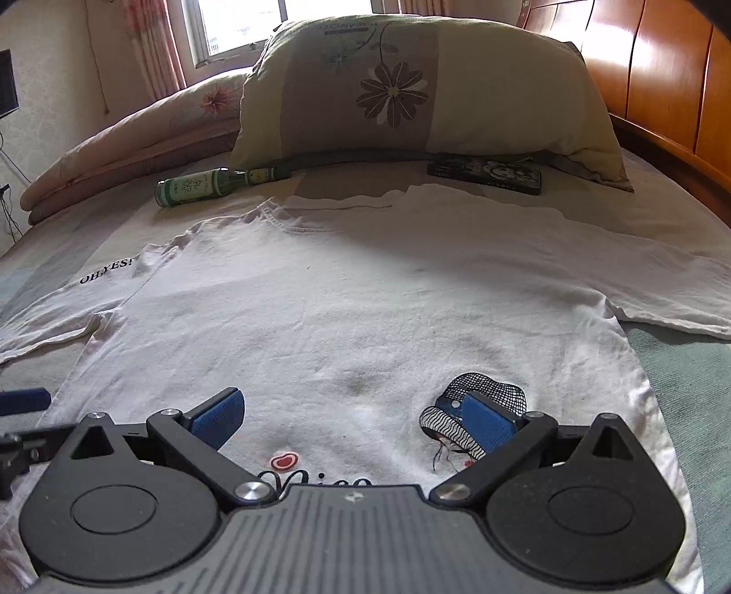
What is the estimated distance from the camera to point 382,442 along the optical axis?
6.72 inches

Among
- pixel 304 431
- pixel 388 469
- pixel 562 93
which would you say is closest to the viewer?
pixel 388 469

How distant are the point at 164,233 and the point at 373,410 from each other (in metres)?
0.42

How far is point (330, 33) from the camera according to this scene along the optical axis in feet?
1.42

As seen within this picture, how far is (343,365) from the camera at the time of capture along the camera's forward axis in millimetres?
212

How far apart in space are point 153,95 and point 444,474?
2.94 m

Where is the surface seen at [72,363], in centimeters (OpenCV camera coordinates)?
(-28.2, 4.9, 25.3)

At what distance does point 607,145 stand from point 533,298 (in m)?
0.39

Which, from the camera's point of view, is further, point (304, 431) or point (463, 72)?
point (463, 72)

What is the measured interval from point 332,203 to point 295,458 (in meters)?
0.30

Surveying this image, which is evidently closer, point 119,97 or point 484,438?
point 484,438

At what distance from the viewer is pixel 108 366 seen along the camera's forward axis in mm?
241

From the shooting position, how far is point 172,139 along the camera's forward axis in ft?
2.33

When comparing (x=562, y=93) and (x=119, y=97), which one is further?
(x=119, y=97)

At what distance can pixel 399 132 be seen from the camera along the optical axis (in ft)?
1.49

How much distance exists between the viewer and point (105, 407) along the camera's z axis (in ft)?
0.68

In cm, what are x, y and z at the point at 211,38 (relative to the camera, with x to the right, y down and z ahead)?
(-110.0, -212.9, 180.8)

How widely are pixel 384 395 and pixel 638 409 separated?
0.16 metres

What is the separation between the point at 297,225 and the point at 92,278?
306mm

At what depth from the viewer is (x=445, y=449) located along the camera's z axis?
162 millimetres

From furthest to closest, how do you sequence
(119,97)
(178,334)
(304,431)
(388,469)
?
(119,97) → (178,334) → (304,431) → (388,469)

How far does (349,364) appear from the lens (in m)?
0.21

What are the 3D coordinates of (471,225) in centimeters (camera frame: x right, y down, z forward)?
(11.7, -8.9, 31.7)
